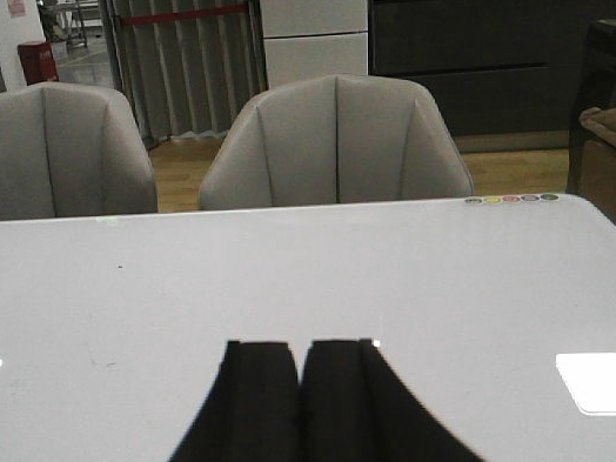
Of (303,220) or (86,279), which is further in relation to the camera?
(303,220)

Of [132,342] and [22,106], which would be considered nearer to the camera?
[132,342]

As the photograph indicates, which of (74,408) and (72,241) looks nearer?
(74,408)

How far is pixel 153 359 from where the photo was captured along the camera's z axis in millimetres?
593

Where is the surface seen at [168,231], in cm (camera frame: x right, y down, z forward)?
(-21.4, 0.0, 88.4)

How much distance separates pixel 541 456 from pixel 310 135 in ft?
2.468

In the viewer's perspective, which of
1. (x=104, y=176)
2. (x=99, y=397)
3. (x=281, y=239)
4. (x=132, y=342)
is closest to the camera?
(x=99, y=397)

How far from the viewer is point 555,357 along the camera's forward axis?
0.556m

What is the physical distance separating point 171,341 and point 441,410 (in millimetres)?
288

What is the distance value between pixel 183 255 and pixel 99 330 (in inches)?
7.35

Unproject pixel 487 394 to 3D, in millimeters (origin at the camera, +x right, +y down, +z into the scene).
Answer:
(157, 143, 516)

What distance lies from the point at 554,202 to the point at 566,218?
0.059 m

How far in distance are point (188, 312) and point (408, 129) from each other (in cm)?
55.2

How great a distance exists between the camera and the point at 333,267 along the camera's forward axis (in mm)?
746

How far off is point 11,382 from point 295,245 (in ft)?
1.271

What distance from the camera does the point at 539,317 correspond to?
0.617 m

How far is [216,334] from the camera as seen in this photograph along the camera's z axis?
2.053ft

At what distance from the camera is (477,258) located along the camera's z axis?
0.744m

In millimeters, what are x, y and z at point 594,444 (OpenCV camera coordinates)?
(221, 165, 459)

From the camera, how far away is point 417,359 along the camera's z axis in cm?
56.7

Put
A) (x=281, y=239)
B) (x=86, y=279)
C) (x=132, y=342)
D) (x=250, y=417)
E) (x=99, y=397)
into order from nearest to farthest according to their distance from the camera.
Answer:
(x=250, y=417), (x=99, y=397), (x=132, y=342), (x=86, y=279), (x=281, y=239)

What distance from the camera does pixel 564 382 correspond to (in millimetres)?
524

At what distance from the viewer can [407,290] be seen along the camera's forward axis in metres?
0.681
